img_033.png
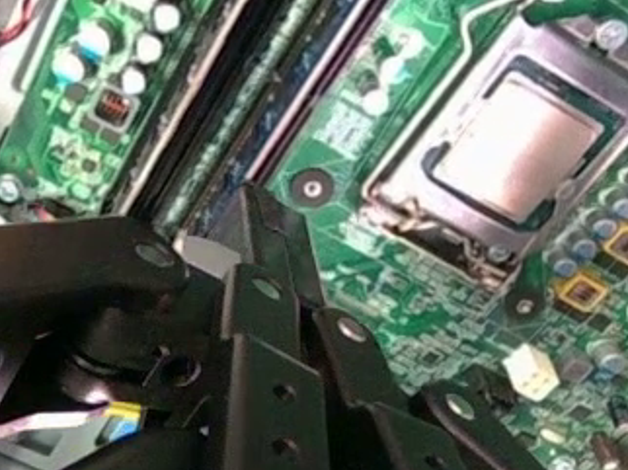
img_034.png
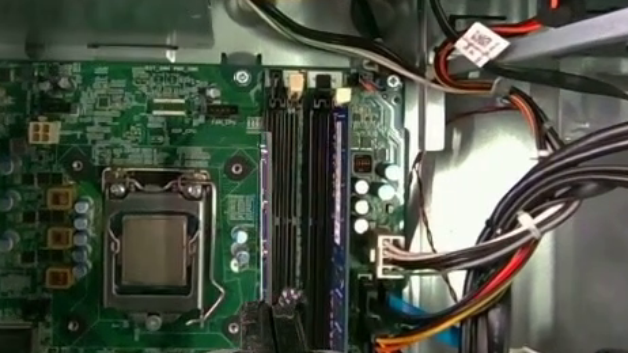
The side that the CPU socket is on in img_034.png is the left.
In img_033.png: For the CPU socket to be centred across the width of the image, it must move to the left.
